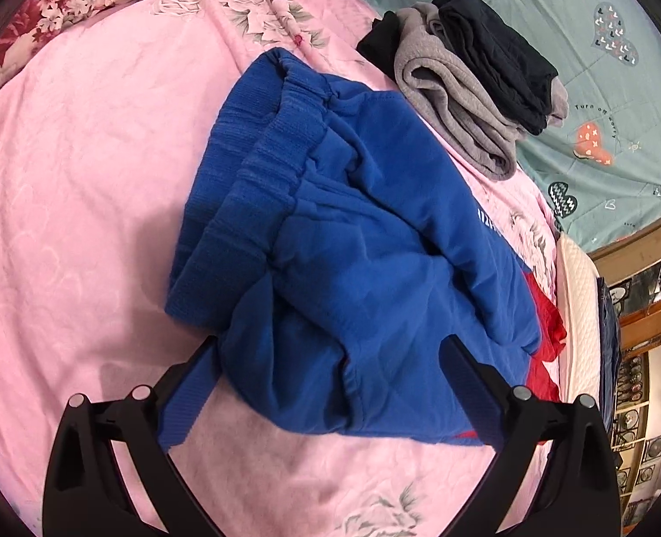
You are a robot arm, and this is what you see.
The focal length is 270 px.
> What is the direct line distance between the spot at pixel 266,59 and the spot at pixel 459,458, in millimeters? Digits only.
355
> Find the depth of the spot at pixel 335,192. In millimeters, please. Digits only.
152
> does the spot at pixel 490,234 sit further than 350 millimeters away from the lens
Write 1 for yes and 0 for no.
0
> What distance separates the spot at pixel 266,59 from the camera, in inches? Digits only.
5.7
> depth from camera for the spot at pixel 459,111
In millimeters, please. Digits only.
259
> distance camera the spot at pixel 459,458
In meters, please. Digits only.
0.171
